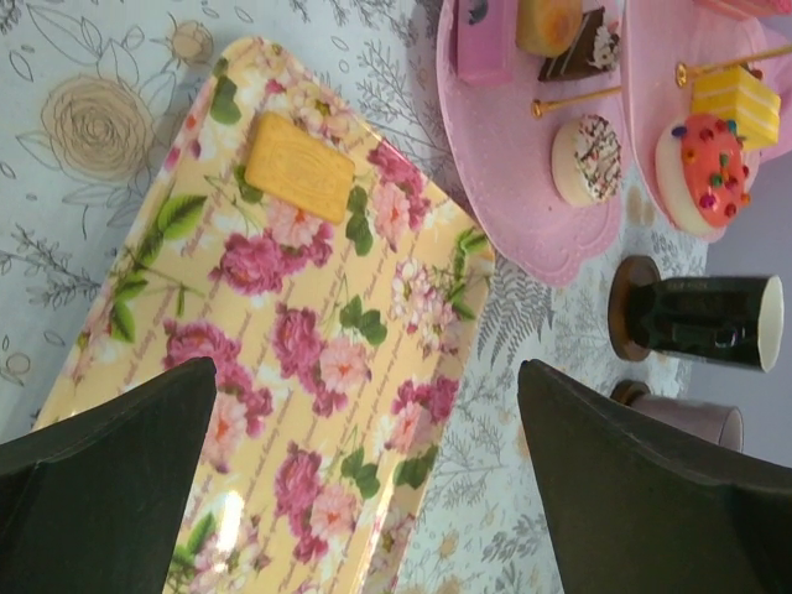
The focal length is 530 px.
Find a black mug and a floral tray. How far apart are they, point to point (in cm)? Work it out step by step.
Black mug: at (705, 318), depth ~ 45.2 cm
Floral tray: at (331, 309), depth ~ 27.6 cm
Difference in the image plane ~ 30.6 cm
Depth difference = 45.2 - 27.6 = 17.6 cm
Distance = sqrt(difference in the image plane**2 + depth difference**2) = sqrt(30.6**2 + 17.6**2) = 35.3 cm
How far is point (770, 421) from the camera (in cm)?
66.4
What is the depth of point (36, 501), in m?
0.072
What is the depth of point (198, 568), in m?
0.236
